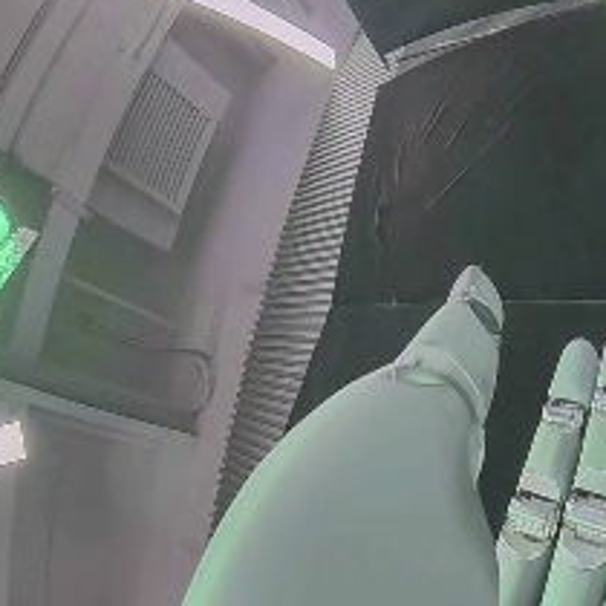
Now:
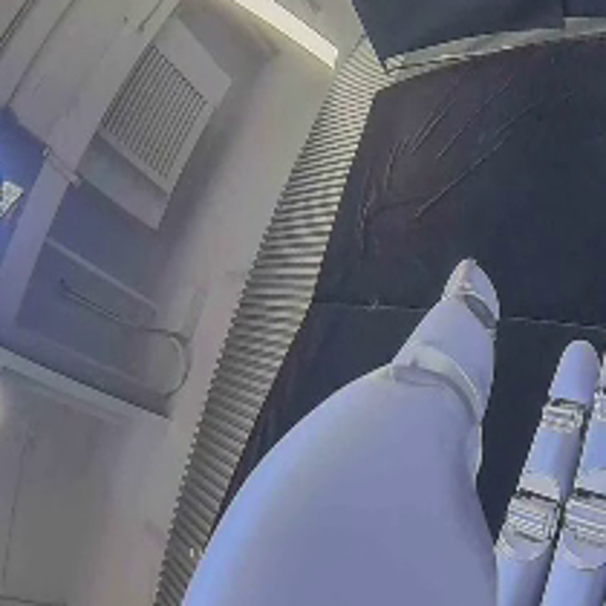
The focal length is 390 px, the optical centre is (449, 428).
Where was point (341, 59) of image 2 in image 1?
[340, 59]
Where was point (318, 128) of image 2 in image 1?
[323, 131]
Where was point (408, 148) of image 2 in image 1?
[415, 141]
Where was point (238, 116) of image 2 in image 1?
[241, 130]
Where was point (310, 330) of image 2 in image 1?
[331, 334]
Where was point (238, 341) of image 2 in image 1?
[260, 353]
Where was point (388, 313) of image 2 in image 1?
[406, 310]
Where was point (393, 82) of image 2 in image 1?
[395, 75]
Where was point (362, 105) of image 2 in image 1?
[365, 102]
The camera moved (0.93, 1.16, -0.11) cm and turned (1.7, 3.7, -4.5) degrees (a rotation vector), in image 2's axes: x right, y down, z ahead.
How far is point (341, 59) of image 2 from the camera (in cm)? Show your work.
In image 1: (340, 59)
Lens distortion: too large to triangulate
Estimated depth ≈ 152.5 cm
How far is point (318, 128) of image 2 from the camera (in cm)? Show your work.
In image 1: (323, 131)
Lens distortion: too large to triangulate
Estimated depth ≈ 140.2 cm
